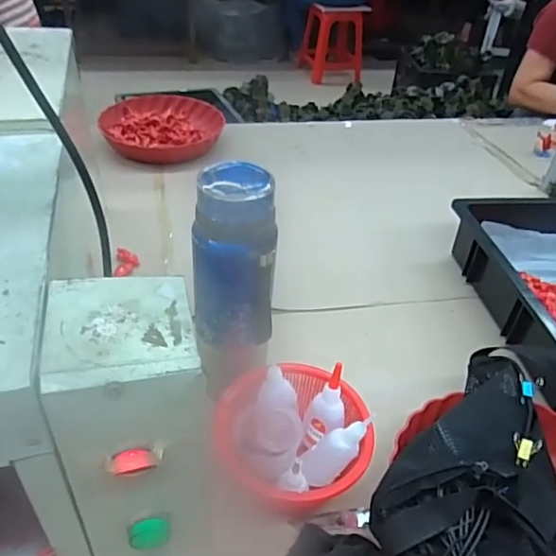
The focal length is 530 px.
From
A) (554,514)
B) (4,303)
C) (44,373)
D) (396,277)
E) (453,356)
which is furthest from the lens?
(396,277)

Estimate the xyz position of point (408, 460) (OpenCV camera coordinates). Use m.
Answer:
(0.119, 0.166, 0.481)

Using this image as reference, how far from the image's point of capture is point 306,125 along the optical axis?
116.1cm

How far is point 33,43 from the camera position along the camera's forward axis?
2.087ft

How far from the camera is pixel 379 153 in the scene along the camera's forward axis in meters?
1.09

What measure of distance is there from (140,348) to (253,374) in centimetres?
27.2

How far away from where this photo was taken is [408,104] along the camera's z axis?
94.27 inches

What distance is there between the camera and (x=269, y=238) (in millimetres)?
472

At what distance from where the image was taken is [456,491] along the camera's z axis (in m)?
0.41

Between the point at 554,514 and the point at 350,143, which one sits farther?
the point at 350,143

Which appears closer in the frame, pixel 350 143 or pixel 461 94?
pixel 350 143

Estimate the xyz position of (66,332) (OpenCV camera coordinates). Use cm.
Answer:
(-11.5, 3.0, 28.8)

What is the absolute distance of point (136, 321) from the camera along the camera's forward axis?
302 millimetres

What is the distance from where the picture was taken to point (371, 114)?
2258 millimetres

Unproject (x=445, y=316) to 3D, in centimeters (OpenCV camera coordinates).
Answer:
(23.7, 5.4, 74.8)

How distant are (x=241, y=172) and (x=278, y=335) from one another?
1.044 ft

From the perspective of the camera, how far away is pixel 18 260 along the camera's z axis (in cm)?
32.7

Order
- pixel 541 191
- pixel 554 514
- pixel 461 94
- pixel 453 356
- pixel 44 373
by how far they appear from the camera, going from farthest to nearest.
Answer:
pixel 461 94 → pixel 541 191 → pixel 453 356 → pixel 554 514 → pixel 44 373

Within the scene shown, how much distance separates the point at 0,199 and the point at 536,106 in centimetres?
133.2

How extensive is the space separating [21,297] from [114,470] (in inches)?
4.43

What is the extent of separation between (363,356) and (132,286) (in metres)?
0.47

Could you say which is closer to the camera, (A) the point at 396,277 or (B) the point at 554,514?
(B) the point at 554,514

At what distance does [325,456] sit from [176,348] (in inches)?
10.61
